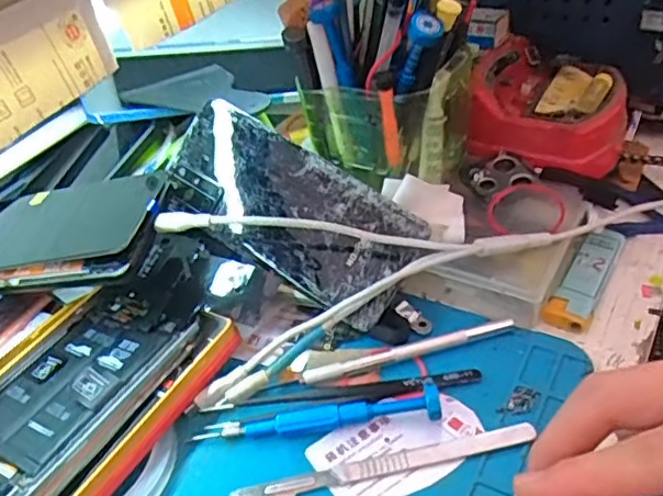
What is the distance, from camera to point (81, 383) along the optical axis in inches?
12.14

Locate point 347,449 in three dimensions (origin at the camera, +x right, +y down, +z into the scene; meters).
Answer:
(0.007, 0.093, 0.295)

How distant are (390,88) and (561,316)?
0.488 feet

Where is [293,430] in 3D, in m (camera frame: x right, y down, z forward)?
(-0.018, 0.086, 0.300)

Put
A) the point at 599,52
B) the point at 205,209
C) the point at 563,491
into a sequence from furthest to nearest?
the point at 599,52
the point at 205,209
the point at 563,491

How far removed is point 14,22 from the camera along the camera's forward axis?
26.0 cm

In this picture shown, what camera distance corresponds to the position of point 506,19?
434 mm

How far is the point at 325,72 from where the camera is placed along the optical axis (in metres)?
0.344

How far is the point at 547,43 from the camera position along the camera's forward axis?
457mm

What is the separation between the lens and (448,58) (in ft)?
1.130

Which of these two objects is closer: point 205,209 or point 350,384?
point 350,384

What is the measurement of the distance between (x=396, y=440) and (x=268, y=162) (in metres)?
0.167

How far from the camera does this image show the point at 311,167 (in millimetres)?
361

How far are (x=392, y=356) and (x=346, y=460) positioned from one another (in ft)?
0.197

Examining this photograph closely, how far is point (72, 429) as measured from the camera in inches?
11.69

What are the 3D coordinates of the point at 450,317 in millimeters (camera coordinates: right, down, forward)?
(66, 39, 355)

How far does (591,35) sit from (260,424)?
1.113 ft

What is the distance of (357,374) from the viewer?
0.325 meters

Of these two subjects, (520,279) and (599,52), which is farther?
(599,52)

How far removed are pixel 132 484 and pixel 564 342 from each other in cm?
22.2

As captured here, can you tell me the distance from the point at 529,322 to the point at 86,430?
0.230 metres

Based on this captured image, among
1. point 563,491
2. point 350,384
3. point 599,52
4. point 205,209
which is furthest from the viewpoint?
point 599,52

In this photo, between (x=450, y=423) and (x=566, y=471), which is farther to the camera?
(x=450, y=423)
